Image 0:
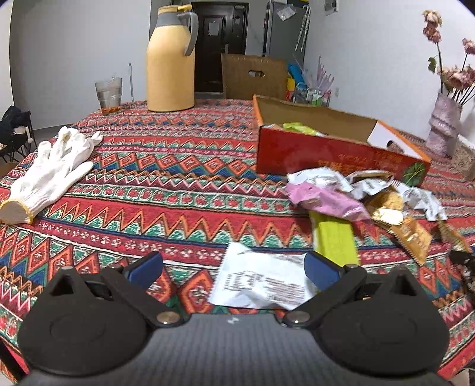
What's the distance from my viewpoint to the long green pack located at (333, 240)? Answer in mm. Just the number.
190
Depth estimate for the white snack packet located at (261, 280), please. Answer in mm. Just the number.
157
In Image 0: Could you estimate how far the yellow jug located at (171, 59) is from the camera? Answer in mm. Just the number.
472
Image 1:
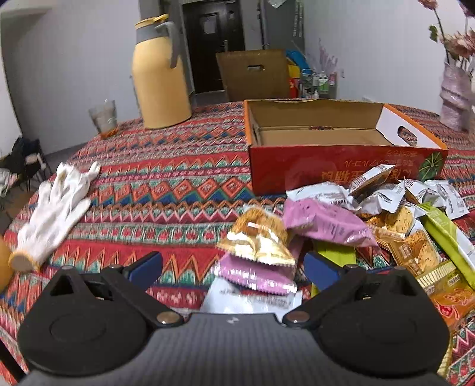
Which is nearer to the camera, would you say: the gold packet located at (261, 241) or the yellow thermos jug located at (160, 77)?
gold packet
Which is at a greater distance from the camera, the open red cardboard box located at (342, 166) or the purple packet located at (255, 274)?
open red cardboard box
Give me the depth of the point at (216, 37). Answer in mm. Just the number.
3663
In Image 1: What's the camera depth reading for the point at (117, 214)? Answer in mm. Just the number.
284
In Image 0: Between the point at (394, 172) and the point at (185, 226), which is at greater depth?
point at (394, 172)
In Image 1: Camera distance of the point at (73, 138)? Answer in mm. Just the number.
2659
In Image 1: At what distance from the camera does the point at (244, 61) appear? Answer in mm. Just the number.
1018
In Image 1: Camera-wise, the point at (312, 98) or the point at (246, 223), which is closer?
point at (246, 223)
